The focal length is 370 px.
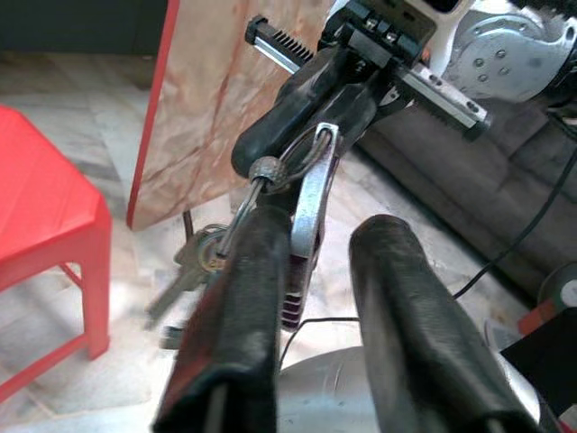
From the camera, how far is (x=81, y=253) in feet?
1.605

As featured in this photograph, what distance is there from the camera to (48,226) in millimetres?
452

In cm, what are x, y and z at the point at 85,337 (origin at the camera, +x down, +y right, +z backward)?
(23.2, -39.4, -68.4)

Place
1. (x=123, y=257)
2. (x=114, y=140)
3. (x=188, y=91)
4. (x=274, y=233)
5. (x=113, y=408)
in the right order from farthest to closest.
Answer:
(x=114, y=140) > (x=123, y=257) > (x=113, y=408) > (x=188, y=91) > (x=274, y=233)

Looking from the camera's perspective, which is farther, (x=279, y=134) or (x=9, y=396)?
(x=9, y=396)

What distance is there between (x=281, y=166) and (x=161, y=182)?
65.8 centimetres

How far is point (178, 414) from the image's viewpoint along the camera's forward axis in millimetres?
61

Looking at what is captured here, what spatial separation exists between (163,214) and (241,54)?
374 mm

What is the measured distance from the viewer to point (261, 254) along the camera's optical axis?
0.256 feet

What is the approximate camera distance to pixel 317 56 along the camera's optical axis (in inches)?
6.11

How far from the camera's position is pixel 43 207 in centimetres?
46.8

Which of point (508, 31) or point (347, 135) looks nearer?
point (347, 135)

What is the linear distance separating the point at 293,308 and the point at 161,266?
0.974 metres

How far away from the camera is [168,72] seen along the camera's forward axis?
535mm

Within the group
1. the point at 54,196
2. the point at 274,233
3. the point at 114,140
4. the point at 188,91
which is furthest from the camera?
the point at 114,140

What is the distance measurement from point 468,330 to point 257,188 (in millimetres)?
71

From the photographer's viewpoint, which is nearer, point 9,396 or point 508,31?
point 508,31

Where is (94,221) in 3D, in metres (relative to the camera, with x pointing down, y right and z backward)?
(0.008, -0.267, -0.487)

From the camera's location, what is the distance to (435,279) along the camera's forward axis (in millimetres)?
73

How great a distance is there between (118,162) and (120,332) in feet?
1.923

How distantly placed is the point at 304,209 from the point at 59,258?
0.469 m

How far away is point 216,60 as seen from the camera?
0.608 m

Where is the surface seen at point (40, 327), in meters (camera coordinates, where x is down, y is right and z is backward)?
(0.243, -0.547, -0.779)
